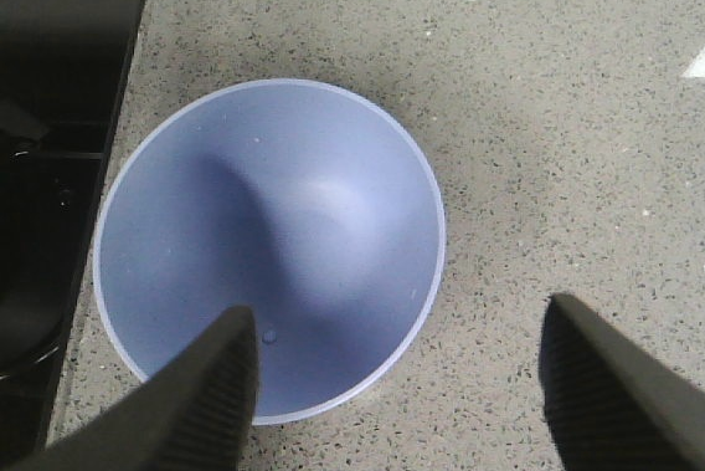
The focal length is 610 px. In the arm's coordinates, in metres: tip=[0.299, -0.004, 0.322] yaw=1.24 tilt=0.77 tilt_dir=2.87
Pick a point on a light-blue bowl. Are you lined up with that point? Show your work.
Light-blue bowl: at (279, 198)
Spot straight below the gripper: (427, 405)
Gap right in the picture ~ -0.073 m
Gap up in the picture ~ 0.103 m
Picture right, in the arm's axes = (cos(yaw), sin(yaw)) = (cos(1.24), sin(1.24)) = (0.325, 0.946)
Picture up, in the arm's axes = (-sin(yaw), cos(yaw)) = (-0.946, 0.325)
Move = gap right * picture right + gap up * picture up = -0.073 * (0.325, 0.946) + 0.103 * (-0.946, 0.325) = (-0.121, -0.036) m
Goal = tip + move = (0.299, -0.004) + (-0.121, -0.036) = (0.178, -0.040) m
Length of the move = sqrt((-0.121)**2 + (-0.036)**2) = 0.126 m
Lined up (within 0.02 m)? 0.126 >= 0.02, so no
